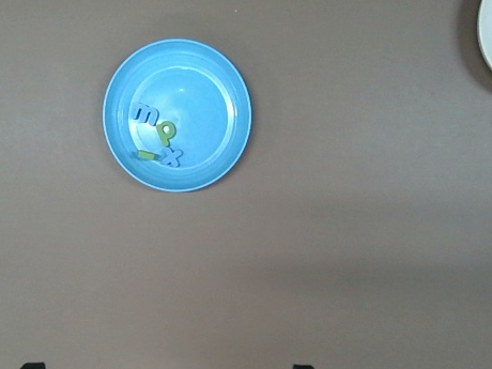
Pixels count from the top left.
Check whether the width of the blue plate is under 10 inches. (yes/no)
yes
